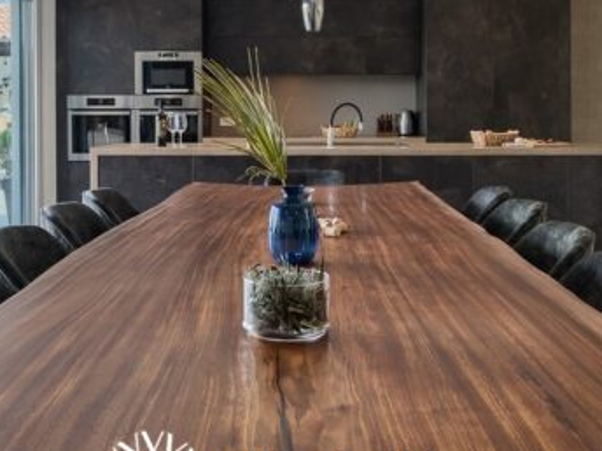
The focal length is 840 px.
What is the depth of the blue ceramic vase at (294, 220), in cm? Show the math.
Edges: (294, 185), (293, 266)
Actual size ≈ 19.2 cm
Apparent size = √((294 - 293)² + (266 - 185)²) = 81 px
Depth = focal length × actual size / apparent size = 840 × 19.2 / 81 = 199.1 cm
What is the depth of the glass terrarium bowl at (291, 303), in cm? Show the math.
Edges: (242, 302), (329, 302)
Actual size ≈ 14.2 cm
Apparent size = 329 - 242 = 87 px
Depth = focal length × actual size / apparent size = 840 × 14.2 / 87 = 137.1 cm
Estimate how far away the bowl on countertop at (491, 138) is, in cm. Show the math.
Edges: (470, 138), (519, 137)
Actual size ≈ 34.2 cm
Apparent size = √((519 - 470)² + (138 - 137)²) = 49 px
Depth = focal length × actual size / apparent size = 840 × 34.2 / 49 = 586.3 cm
